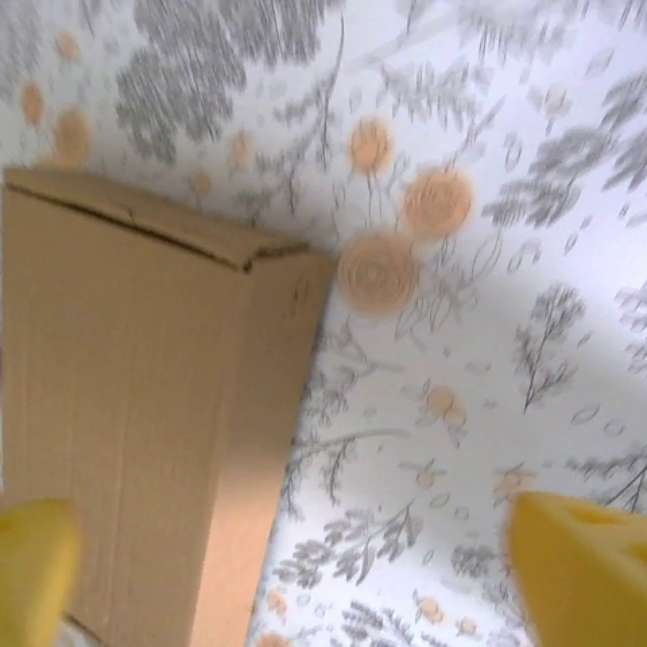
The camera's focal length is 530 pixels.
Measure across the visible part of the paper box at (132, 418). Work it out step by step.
Physical span ≈ 17.5 cm
Opposite edges: (2, 387), (288, 456)
Span in the image = √((288 - 2)² + (456 - 387)²) = 294 px
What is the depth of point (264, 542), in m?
0.305
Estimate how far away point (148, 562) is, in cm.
28.5
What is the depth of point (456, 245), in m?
0.222
